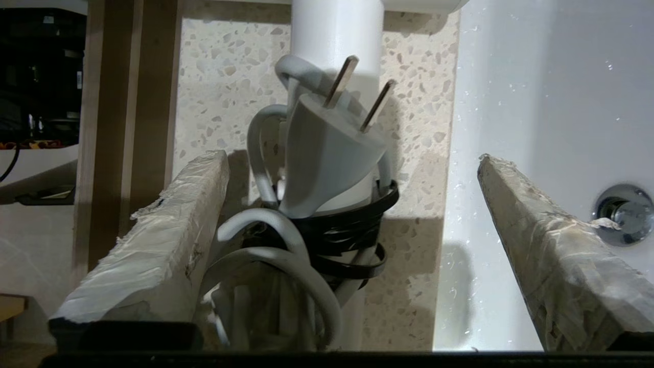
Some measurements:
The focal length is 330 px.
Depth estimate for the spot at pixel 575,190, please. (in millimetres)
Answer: 290
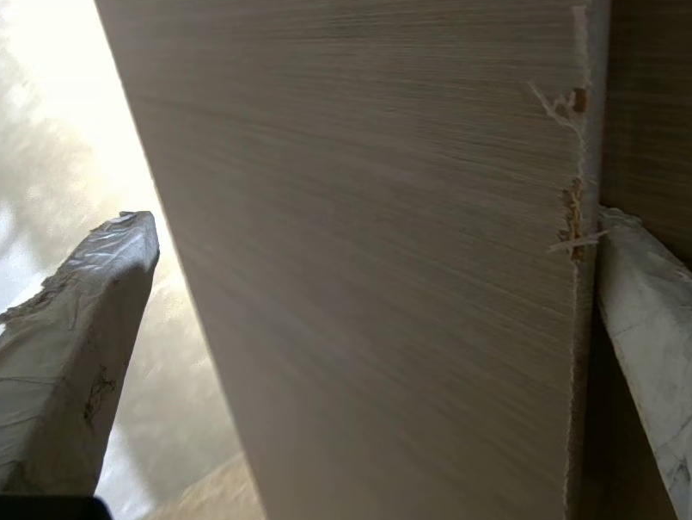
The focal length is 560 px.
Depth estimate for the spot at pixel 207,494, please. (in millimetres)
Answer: 556
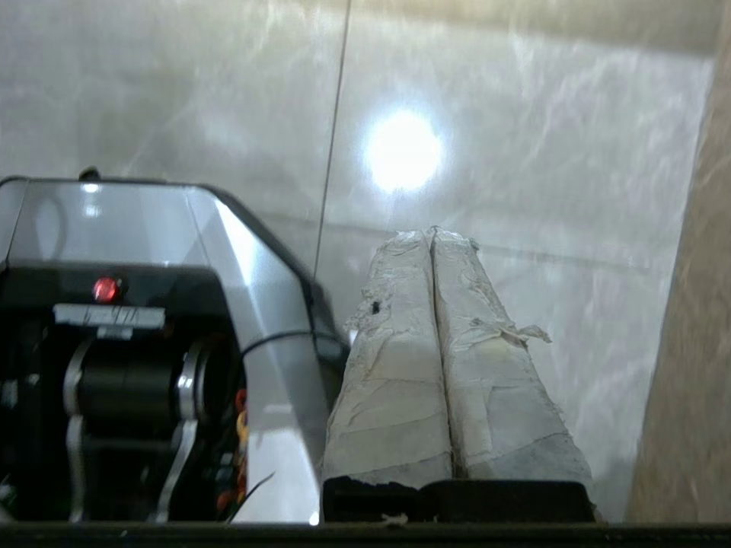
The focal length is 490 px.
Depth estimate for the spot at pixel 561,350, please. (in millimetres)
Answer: 715
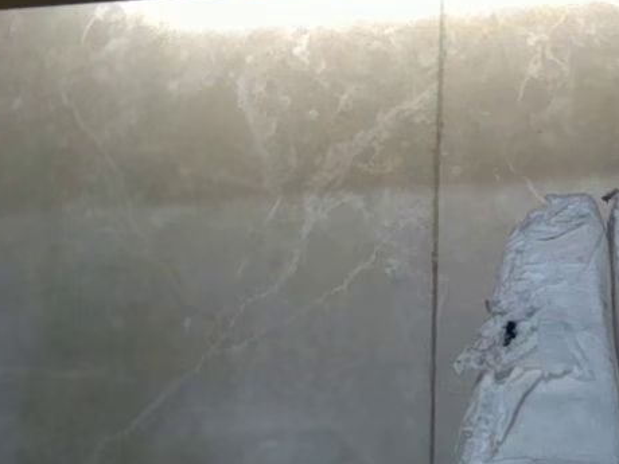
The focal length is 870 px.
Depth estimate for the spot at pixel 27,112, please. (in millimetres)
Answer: 851
